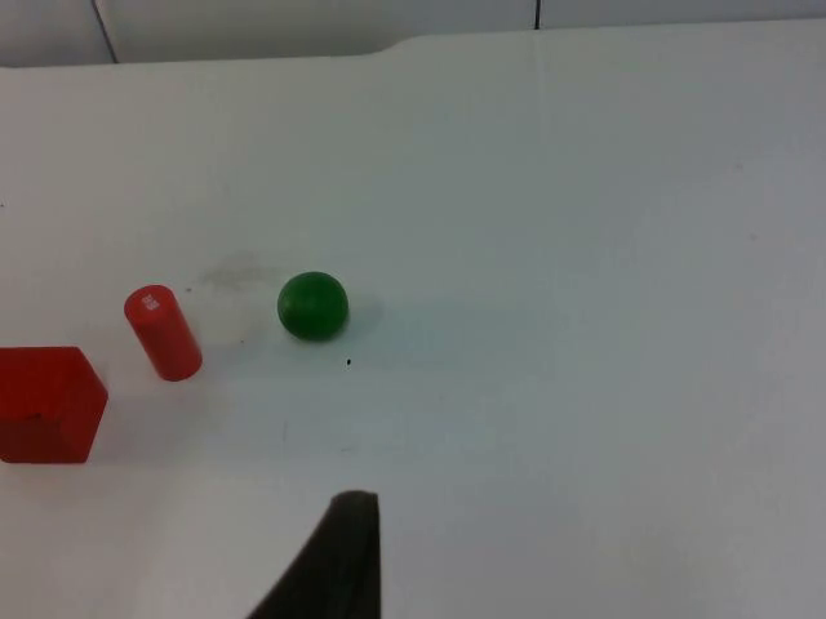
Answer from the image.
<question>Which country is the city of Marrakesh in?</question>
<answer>Marrakesh is in Morocco.</answer>
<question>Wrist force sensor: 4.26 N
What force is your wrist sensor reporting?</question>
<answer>4.26 N</answer>
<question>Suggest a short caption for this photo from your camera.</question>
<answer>Simple coloured shapes on a white table</answer>
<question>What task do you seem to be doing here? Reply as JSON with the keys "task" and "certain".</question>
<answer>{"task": "possibly picking up or sorting simple shapes on a table", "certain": false}</answer>
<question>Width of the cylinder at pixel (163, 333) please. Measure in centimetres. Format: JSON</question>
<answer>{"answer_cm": 2.8}</answer>
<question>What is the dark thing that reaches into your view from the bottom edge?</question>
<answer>It looks like part of my own gripper, probably a finger.</answer>
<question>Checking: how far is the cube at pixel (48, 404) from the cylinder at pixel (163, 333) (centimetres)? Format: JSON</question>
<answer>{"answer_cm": 7.1}</answer>
